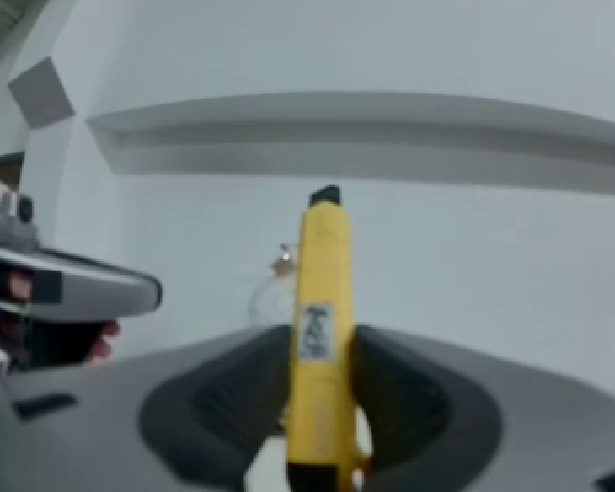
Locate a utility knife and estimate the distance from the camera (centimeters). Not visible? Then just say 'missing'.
320,302, 12 centimeters
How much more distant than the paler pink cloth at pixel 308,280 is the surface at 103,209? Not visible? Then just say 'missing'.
missing
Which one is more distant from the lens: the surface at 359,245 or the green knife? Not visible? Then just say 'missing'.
missing
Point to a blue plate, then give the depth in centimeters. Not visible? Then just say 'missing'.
missing
